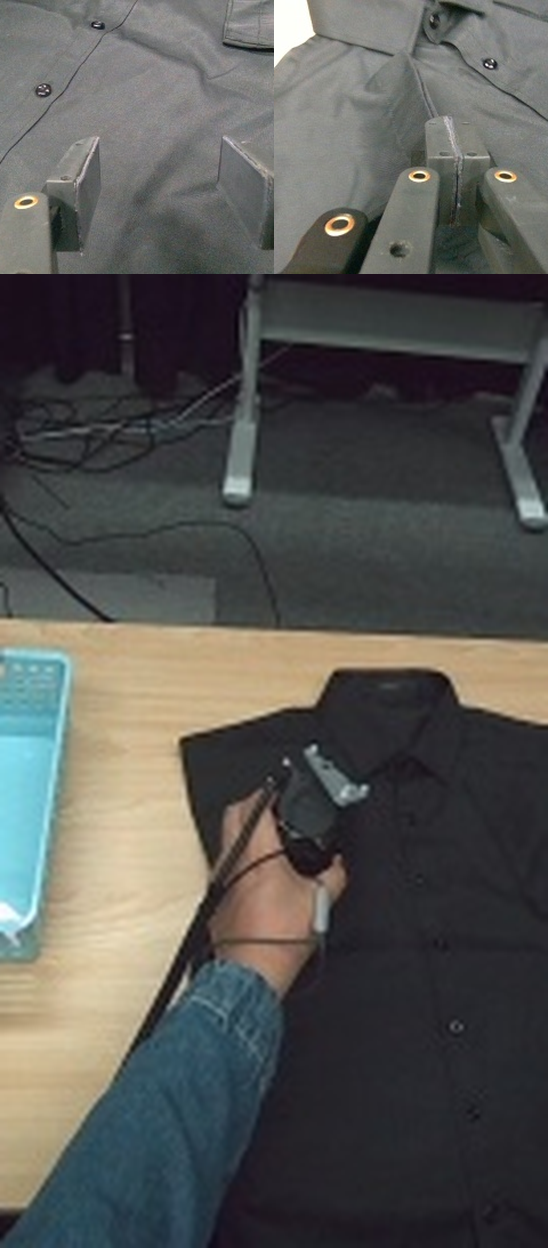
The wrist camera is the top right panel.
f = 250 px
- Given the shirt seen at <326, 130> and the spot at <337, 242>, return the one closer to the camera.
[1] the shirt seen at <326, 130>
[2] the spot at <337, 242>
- [2] the spot at <337, 242>
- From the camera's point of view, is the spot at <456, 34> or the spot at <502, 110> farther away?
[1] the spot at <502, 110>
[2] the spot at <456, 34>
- [2] the spot at <456, 34>
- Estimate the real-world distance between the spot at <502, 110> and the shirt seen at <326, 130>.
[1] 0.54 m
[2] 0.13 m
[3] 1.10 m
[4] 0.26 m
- [2] 0.13 m
